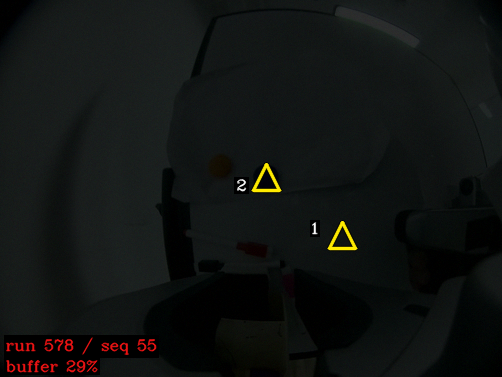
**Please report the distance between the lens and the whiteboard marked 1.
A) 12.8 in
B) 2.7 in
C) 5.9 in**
C) 5.9 in

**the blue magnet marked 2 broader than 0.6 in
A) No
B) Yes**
B) Yes

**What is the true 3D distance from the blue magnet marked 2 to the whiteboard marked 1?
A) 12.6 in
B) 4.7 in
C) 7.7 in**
B) 4.7 in

